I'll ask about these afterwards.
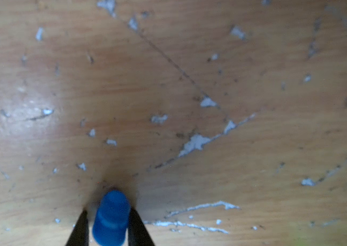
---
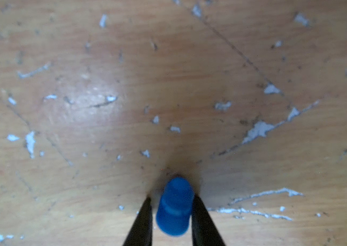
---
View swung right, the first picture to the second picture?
No.
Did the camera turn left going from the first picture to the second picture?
Yes.
